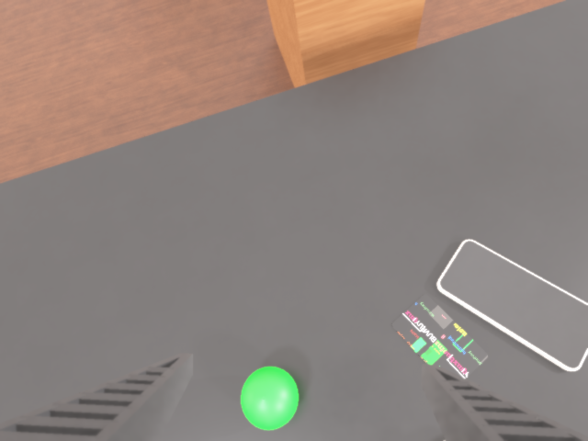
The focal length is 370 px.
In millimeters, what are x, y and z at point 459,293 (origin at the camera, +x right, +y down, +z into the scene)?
(181, 80, 402)

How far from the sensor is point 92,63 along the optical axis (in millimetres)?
1611

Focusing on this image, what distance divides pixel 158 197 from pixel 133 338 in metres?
0.190

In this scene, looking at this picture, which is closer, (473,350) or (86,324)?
(473,350)

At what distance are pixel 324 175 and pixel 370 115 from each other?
11.6 cm

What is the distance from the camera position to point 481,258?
0.414 meters

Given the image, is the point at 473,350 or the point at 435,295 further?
the point at 435,295

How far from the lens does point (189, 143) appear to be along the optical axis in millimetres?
550

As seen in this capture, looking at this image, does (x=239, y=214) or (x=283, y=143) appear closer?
(x=239, y=214)

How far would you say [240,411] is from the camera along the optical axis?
392mm

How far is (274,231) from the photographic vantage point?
0.473 m

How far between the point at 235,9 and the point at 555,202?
1.601 m

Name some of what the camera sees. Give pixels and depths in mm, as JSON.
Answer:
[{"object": "card", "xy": [438, 338], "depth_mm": 394}, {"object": "phone", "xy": [518, 303], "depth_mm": 390}, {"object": "ball", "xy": [269, 398], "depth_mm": 342}]

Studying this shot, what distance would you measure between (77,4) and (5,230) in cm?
178.9

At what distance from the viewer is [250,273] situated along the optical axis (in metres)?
0.454

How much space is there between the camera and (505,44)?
1.785ft

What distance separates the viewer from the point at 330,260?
0.446 meters

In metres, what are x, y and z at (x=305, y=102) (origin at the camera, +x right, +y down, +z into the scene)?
(0.017, -0.177, 0.552)
